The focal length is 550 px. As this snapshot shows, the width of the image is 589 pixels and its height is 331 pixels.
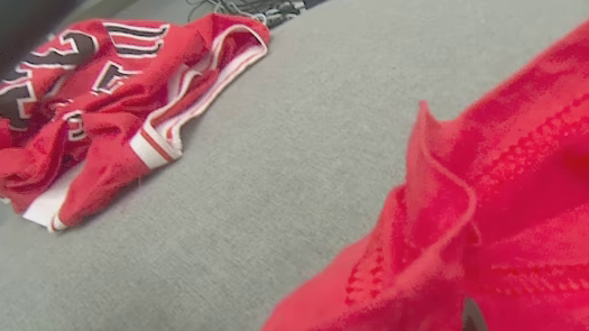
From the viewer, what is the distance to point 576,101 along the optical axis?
126 millimetres

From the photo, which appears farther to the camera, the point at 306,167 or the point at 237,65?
the point at 237,65

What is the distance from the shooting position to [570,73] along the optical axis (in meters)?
0.12

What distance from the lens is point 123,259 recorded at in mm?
302

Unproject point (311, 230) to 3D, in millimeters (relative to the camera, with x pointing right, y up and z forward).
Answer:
(6, -28, 239)

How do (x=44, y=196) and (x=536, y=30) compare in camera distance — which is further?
(x=44, y=196)

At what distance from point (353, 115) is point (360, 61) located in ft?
0.24

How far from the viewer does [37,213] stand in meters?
0.40

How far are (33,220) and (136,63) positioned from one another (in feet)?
0.44

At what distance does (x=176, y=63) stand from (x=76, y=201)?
0.405 ft

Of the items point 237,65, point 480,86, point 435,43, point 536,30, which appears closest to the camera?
point 480,86

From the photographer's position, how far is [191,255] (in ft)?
0.89

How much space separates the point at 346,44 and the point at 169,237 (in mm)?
194

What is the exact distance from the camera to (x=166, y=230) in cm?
30.4

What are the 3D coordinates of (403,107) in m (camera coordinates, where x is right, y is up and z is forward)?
(0.055, 0.030, 0.288)

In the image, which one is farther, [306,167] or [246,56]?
[246,56]

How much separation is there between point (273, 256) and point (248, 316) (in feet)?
0.10

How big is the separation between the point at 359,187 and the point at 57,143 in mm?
252

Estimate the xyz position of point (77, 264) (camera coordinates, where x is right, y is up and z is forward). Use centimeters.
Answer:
(-11.6, -5.5, 32.9)

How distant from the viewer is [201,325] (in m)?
0.23

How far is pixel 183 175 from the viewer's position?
34.8 centimetres

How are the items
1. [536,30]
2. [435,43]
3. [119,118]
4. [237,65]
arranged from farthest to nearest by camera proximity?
[237,65] → [119,118] → [435,43] → [536,30]

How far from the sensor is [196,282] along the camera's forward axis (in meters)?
0.25
